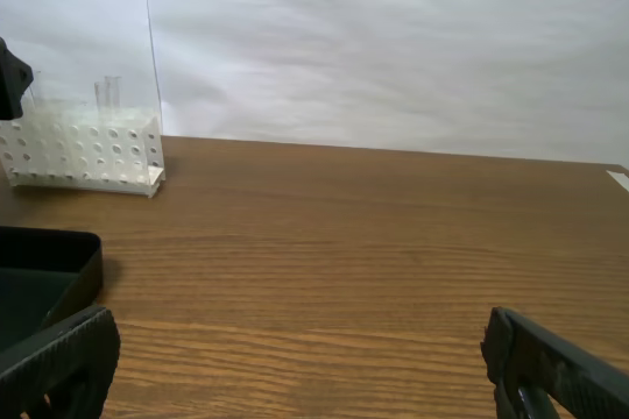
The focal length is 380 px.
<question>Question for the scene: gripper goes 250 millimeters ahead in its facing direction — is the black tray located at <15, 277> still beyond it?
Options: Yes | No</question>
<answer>No</answer>
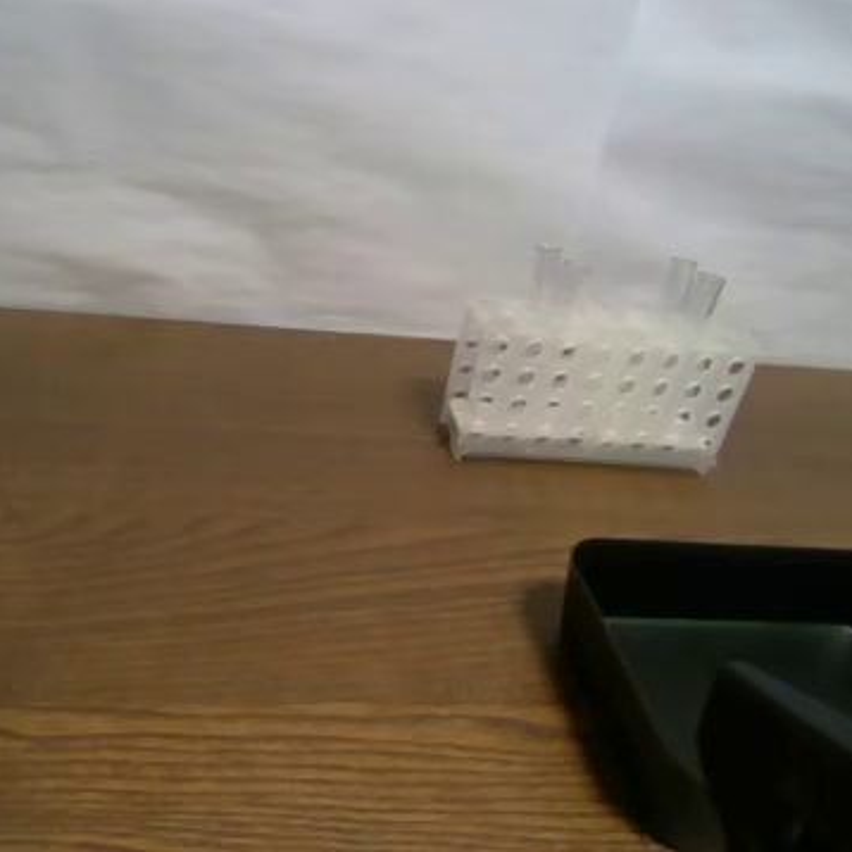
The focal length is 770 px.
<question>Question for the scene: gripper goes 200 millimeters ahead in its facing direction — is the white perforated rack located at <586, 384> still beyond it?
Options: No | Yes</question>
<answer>Yes</answer>
